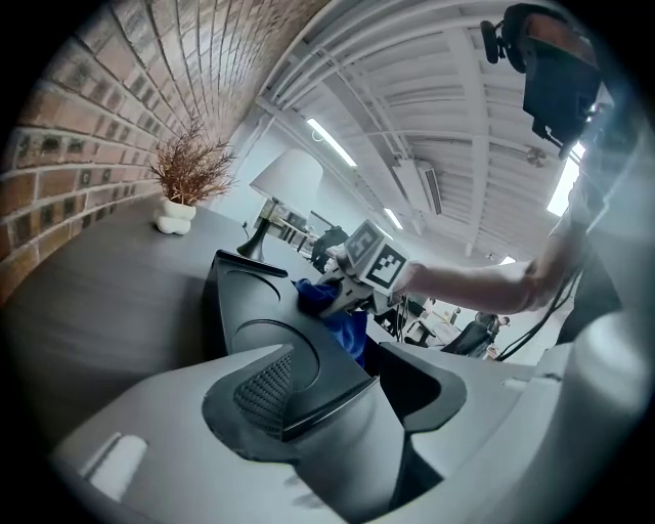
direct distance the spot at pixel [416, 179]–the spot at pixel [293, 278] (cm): 293
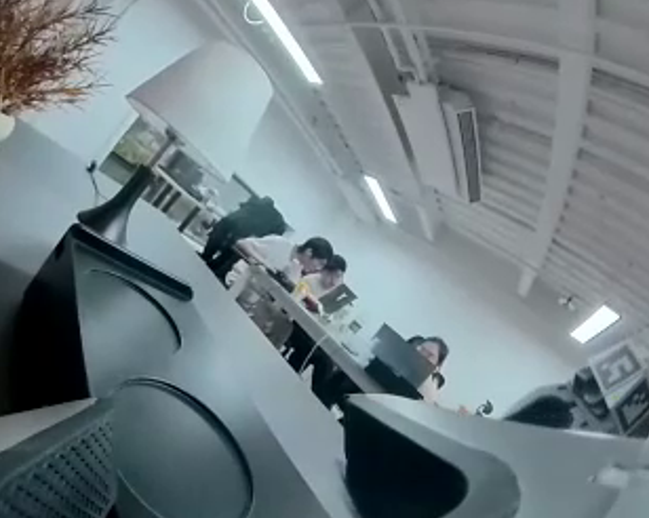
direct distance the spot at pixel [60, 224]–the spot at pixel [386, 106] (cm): 319
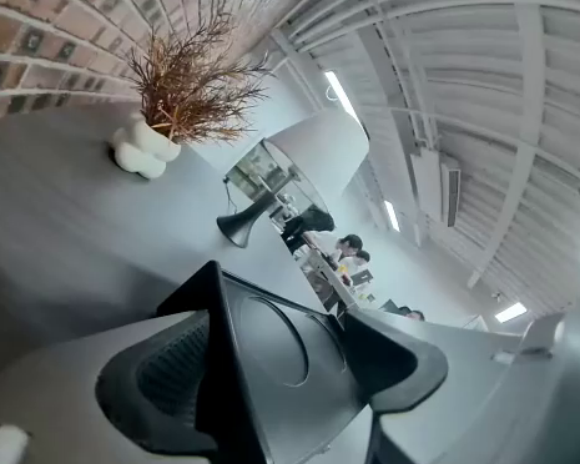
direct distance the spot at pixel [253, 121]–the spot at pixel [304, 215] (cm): 205
